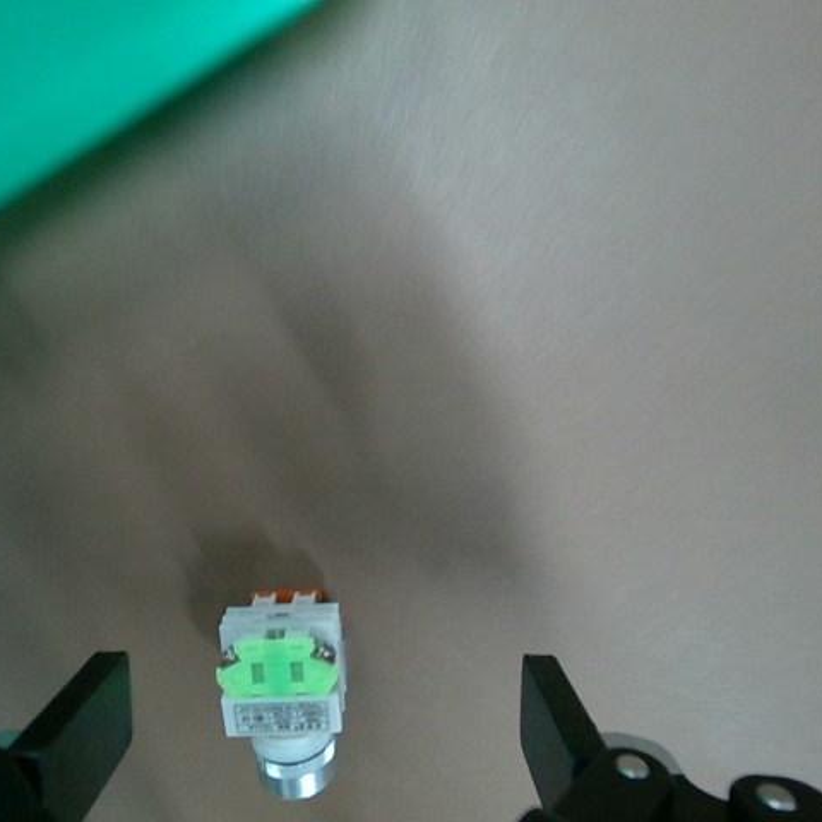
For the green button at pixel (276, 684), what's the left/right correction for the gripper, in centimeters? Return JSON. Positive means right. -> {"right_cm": -1.7}
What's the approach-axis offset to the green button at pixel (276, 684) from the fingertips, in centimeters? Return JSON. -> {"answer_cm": 3.0}
